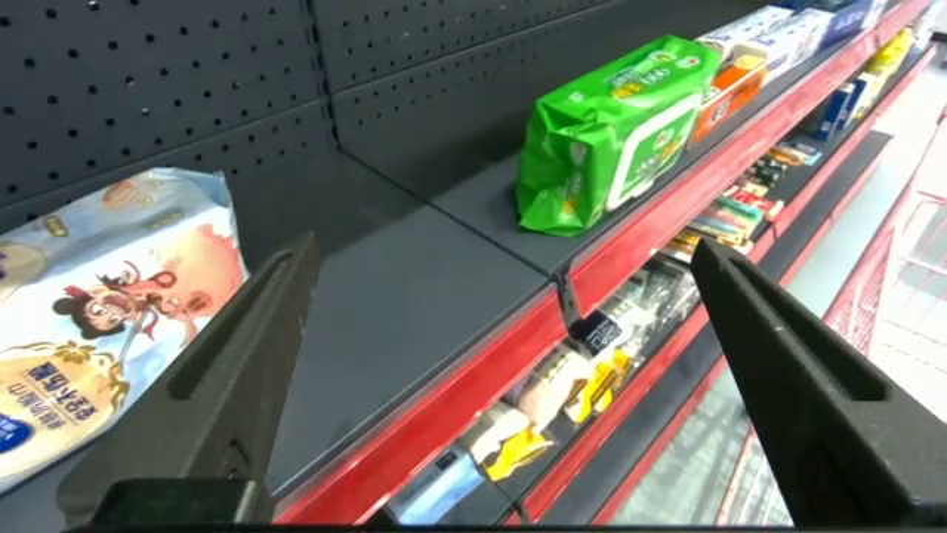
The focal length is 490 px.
Of the left or right border of the picture, which does the cartoon pack at (104, 327) sit away from?
Right
If a tape measure were stretched from the green pack at (614, 133) to the cartoon pack at (104, 327), which way would it unroll in the image, left or right?
Left
